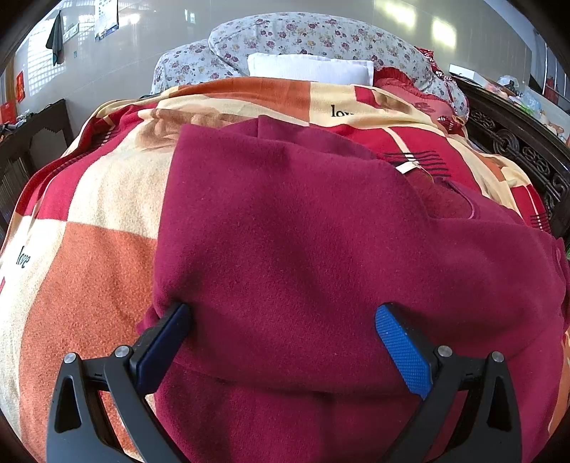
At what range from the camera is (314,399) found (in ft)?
0.279

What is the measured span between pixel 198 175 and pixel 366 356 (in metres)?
0.130

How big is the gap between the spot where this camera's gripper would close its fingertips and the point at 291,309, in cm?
3.7

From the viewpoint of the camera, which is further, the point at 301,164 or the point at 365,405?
the point at 301,164

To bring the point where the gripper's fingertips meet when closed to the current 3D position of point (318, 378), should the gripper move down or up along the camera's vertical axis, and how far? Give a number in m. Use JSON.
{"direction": "down", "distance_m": 0.029}

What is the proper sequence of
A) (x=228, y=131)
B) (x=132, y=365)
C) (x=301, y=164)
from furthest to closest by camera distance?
(x=228, y=131) > (x=301, y=164) > (x=132, y=365)

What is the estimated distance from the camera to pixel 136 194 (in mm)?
136

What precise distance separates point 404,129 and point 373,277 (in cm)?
30.3

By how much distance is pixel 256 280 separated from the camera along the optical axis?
0.319 feet

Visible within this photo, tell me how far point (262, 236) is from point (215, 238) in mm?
22

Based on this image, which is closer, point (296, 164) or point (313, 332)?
point (313, 332)

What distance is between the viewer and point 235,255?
100 millimetres

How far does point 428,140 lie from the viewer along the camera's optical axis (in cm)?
25.6

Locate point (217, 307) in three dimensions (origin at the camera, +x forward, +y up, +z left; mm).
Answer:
(97, -32, 31)

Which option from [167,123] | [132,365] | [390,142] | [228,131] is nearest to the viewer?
[132,365]

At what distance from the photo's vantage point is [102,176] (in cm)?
14.3

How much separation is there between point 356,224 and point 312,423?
101 millimetres

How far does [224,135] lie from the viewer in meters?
0.127

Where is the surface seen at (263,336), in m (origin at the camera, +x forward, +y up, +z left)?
(0.093, -0.044, 0.009)

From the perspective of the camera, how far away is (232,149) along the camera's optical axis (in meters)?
0.122

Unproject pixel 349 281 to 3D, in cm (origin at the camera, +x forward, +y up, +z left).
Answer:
(10.1, -2.0, -3.1)

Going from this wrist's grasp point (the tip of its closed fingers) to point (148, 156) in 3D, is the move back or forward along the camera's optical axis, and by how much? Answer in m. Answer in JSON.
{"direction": "forward", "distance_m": 0.025}

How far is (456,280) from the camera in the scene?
0.300ft

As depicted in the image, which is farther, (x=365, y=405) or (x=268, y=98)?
(x=268, y=98)

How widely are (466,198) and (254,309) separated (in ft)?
0.666

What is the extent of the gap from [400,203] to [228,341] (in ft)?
0.357

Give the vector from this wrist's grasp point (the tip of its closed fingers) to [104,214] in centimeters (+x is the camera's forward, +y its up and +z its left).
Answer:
(0.2, 5.5, 14.4)
